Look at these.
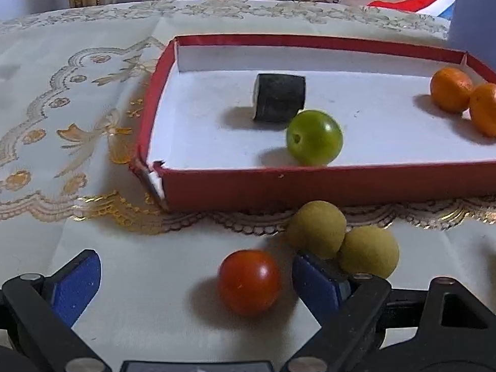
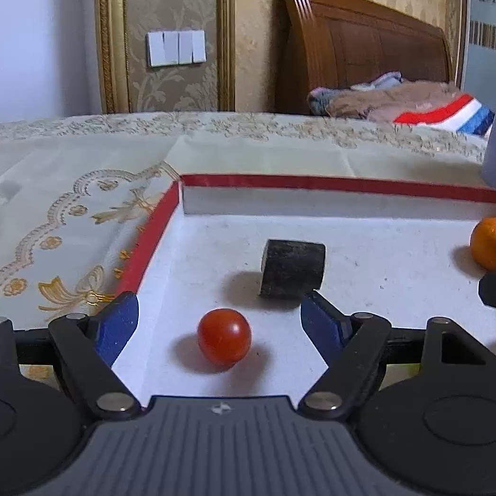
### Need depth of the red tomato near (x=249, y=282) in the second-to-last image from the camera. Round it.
14 cm

